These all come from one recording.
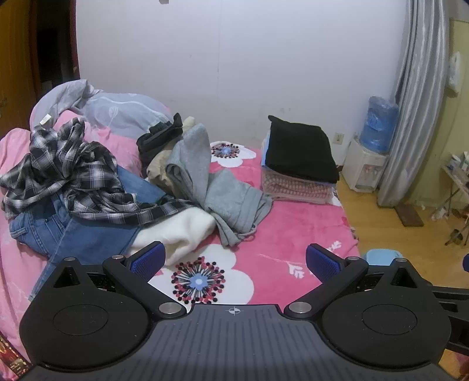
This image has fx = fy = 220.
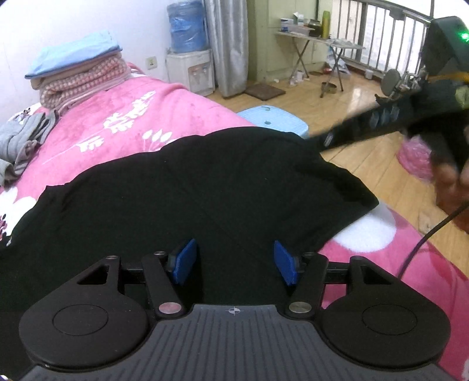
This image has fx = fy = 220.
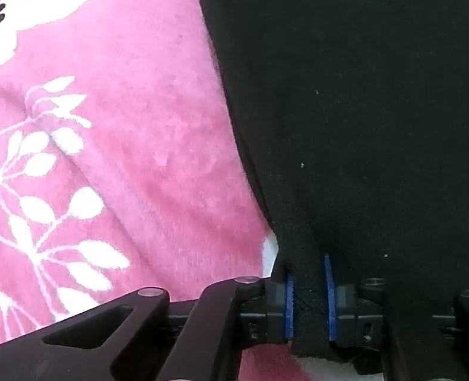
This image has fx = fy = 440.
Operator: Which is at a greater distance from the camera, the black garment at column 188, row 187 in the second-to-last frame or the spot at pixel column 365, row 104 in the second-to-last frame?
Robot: the spot at pixel column 365, row 104 in the second-to-last frame
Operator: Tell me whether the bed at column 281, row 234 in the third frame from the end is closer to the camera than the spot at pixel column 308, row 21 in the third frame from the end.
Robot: yes
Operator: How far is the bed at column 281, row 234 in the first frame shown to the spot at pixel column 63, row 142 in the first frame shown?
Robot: approx. 62.0 cm
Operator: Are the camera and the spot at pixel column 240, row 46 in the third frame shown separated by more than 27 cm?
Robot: no
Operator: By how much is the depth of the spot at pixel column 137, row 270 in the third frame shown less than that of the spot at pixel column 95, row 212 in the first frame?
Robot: 23.7 cm
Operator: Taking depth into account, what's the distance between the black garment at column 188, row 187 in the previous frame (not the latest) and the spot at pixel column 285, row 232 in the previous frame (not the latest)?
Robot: approx. 9.2 cm
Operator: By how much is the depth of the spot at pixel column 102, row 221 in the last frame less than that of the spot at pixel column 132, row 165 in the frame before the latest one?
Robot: 2.8 cm
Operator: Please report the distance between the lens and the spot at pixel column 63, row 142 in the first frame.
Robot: approx. 39.1 cm
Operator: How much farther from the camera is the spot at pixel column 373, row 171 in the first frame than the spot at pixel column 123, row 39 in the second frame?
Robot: 44.5 cm
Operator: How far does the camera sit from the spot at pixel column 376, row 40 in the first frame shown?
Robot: approx. 101.3 cm
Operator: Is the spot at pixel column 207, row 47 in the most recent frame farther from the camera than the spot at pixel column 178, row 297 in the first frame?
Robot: no
